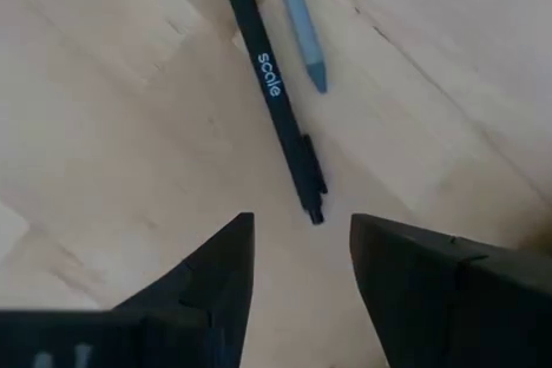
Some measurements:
Is the slim blue-grey crayon at (310, 38) offset from the gripper's forward axis by more than 3 cm?
Yes.
Vertically in the image, from the slim blue-grey crayon at (310, 38) to the black pen at (302, 162): up or down?
Down.
If the gripper moves 20 cm straight forward, do its fingertips overshoot the position level with the slim blue-grey crayon at (310, 38)?
Yes.
Would the gripper fingertips undershoot the black pen at (302, 162) given a forward move of 3 cm?
Yes.
